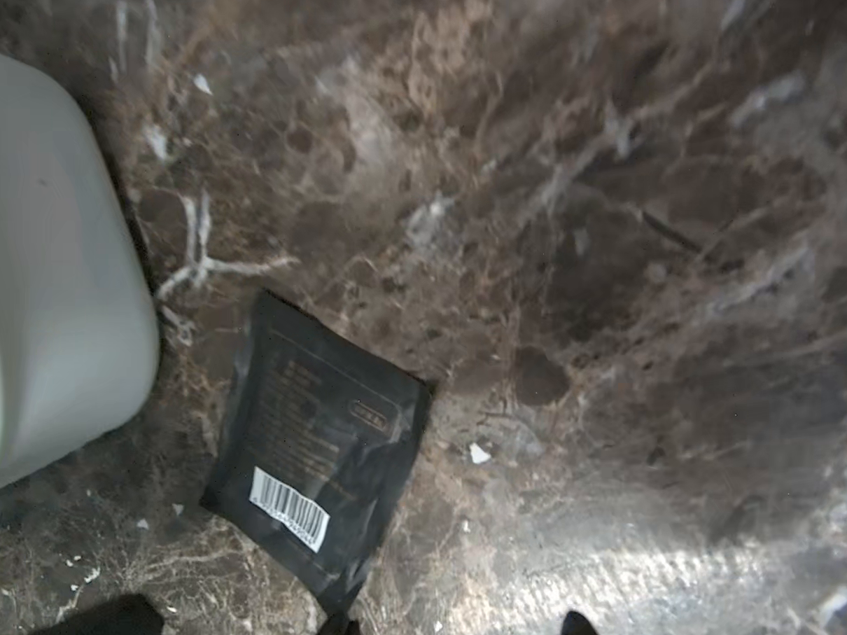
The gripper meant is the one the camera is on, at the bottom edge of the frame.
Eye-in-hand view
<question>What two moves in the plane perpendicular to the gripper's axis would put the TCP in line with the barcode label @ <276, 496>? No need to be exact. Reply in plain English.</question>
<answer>In the gripper's own frame, pointing the fingers straight at the barcode label @ <276, 496> calls for a shift of 7 cm to the left and 4 cm down.</answer>
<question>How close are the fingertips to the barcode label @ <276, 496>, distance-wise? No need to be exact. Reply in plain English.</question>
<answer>The separation between the fingertips and the barcode label @ <276, 496> measures 11 cm.</answer>
